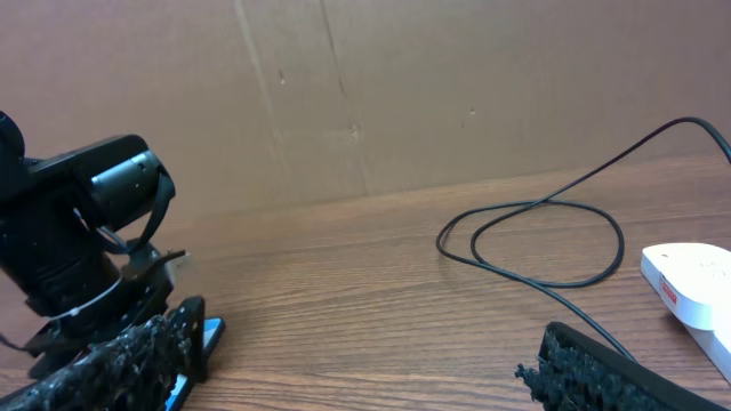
Given the gripper's current pointing direction, how far ahead of the fingertips is the white power strip (mm)?
approximately 172 millimeters
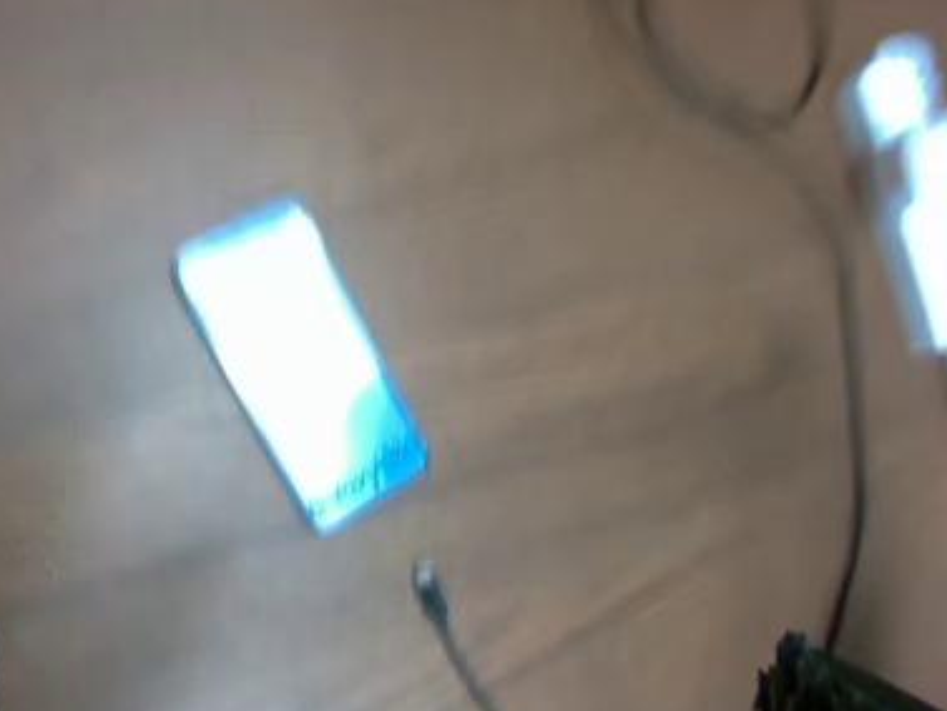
Given the gripper's current pointing direction, how far ahead of the fingertips is the phone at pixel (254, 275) (mm)?
approximately 321 millimeters
